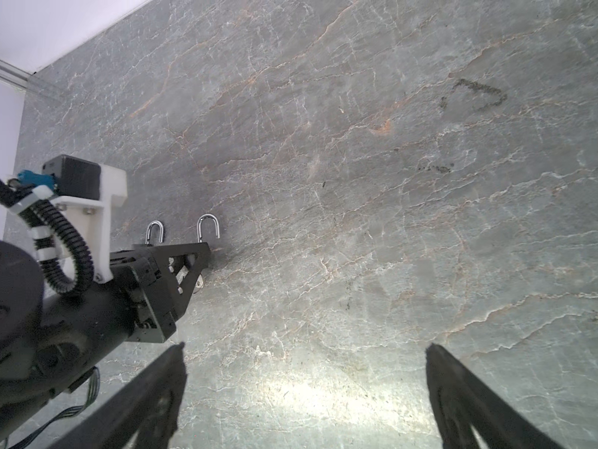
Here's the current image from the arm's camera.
Is the spot at <415, 376> or the spot at <336, 55> the nearer one? Return JSON.
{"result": "spot at <415, 376>"}

Find the difference in distance from the camera, the spot at <354, 139> versus the spot at <489, 340>. (in cm) Return JSON.
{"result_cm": 6.0}

20 cm: is the spot at <328, 364> farther than that from the camera? Return JSON.
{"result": true}

